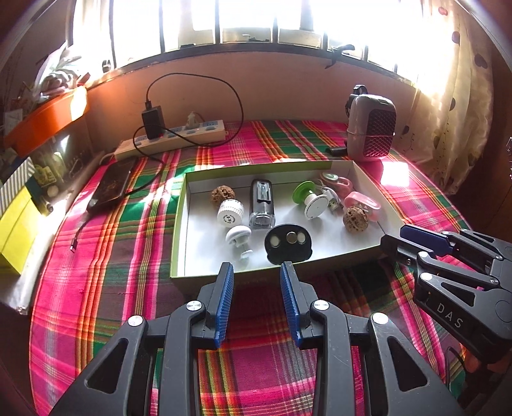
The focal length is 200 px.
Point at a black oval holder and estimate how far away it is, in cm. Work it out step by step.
Location: (296, 252)
Endpoints: (264, 246), (311, 240)
Size in pixels = √((311 − 264)² + (246 − 240)²) = 47 px
True size ≈ 4.6 cm
Depth = focal length × true size ÷ size in pixels = 200 × 4.6 ÷ 47 = 19.6 cm
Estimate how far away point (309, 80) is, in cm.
41.8
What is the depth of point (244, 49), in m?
0.345
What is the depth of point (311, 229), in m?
0.218
